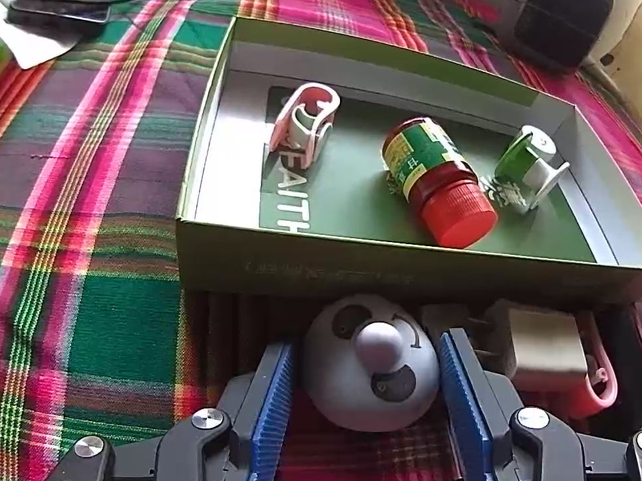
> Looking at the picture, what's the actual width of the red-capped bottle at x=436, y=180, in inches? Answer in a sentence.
The red-capped bottle at x=436, y=180 is approximately 1.2 in in width.
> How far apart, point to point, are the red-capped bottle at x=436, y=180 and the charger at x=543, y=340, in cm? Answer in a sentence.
Measured point to point, the red-capped bottle at x=436, y=180 and the charger at x=543, y=340 are 7.8 cm apart.
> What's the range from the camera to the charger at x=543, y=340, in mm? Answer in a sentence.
From where the picture was taken, the charger at x=543, y=340 is about 141 mm away.
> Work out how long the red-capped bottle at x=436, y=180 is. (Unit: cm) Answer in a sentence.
Judging from the image, the red-capped bottle at x=436, y=180 is about 6.4 cm long.
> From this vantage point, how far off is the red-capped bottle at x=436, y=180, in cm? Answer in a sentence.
The estimated depth of the red-capped bottle at x=436, y=180 from the camera is 16.9 cm.
